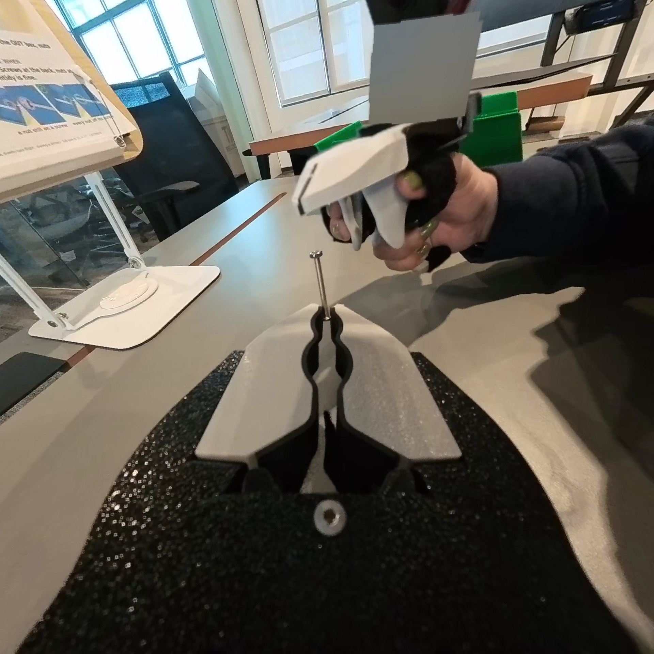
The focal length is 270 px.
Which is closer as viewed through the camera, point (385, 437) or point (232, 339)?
point (385, 437)

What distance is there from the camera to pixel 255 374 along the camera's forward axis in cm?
8.6

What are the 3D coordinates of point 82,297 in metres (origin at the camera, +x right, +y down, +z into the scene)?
(-0.361, -0.043, 0.404)

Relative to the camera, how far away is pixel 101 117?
33.5 cm

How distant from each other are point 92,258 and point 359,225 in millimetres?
3301

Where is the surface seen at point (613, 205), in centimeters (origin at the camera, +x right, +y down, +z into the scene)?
(21.3, -9.0, 20.4)

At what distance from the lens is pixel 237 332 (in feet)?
0.918

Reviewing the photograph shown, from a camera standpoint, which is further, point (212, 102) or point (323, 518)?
point (212, 102)

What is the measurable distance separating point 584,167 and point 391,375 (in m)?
0.241

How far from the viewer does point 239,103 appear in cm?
357.3

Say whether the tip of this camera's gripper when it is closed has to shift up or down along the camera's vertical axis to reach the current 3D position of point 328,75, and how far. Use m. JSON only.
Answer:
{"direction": "up", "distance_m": 3.030}

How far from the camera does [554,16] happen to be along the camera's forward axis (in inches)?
69.15

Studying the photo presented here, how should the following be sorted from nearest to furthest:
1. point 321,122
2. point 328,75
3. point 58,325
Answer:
point 58,325 < point 321,122 < point 328,75

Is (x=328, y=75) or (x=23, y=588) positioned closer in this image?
(x=23, y=588)

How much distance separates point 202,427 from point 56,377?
33.2 cm

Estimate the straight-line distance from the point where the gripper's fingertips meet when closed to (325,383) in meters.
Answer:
0.084

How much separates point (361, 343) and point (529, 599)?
0.232ft

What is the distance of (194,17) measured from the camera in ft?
9.951

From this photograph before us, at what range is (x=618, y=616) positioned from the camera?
102 mm

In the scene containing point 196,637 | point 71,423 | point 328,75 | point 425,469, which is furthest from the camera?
point 328,75

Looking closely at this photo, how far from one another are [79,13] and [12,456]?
634.8 cm

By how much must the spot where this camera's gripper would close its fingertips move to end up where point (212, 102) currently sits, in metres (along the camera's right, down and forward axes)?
(-1.443, -2.814, 3.299)

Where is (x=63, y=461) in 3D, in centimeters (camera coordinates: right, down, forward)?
(-19.3, 9.9, 20.1)

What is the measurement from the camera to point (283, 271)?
1.180ft

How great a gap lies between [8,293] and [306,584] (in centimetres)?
393.5

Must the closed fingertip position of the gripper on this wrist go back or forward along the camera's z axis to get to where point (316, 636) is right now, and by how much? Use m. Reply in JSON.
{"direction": "back", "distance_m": 0.107}

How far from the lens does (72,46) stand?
32.8cm
